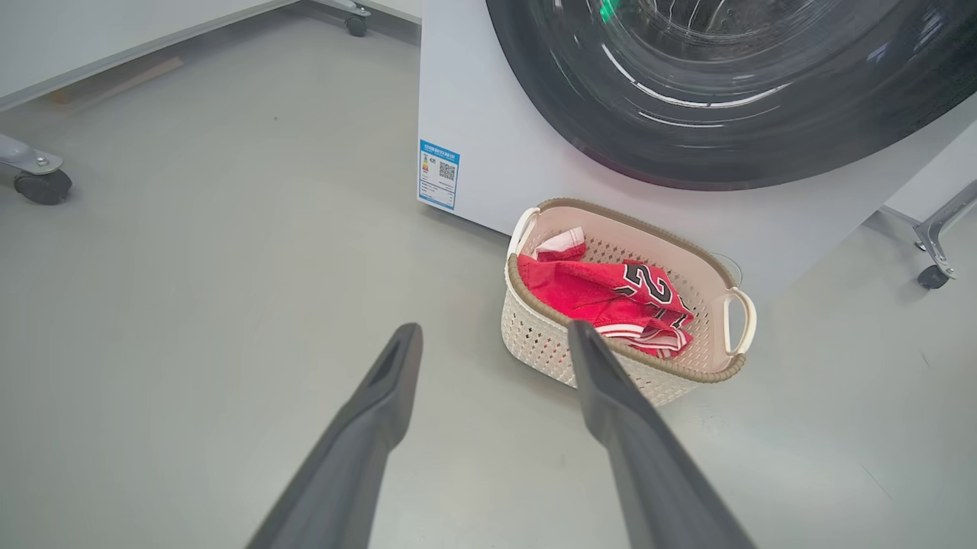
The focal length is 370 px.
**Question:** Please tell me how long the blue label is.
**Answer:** about 101 millimetres

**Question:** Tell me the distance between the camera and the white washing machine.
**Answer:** about 512 millimetres

